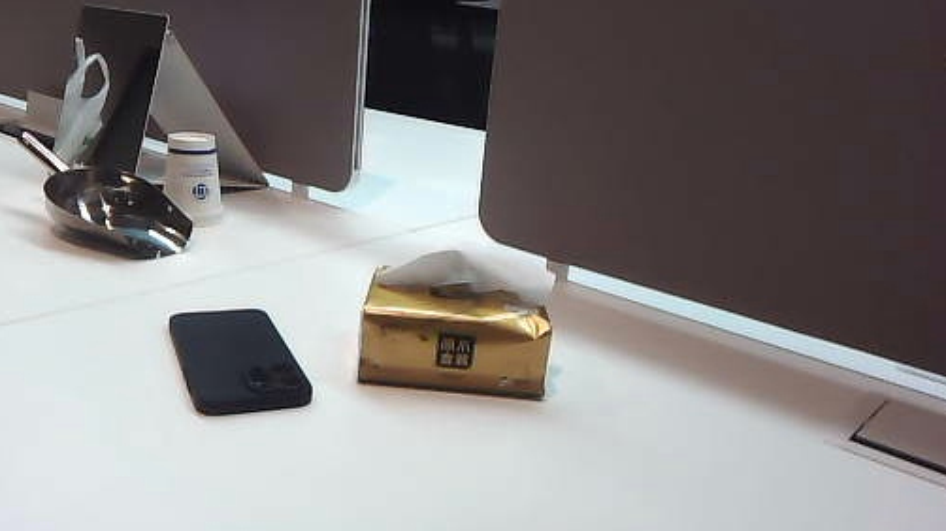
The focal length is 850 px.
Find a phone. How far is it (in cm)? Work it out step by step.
Location: (240, 368)
Edge pixels: (181, 366), (291, 354)
Apparent span = sqrt((291 - 181)^2 + (366 - 354)^2) = 111 px
Actual span ≈ 8.0 cm
Distance = focal length * actual span / apparent span = 850 * 8.0 / 111 = 61.3 cm
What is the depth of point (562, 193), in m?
0.846
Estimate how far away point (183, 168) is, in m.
0.960
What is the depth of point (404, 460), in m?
0.522
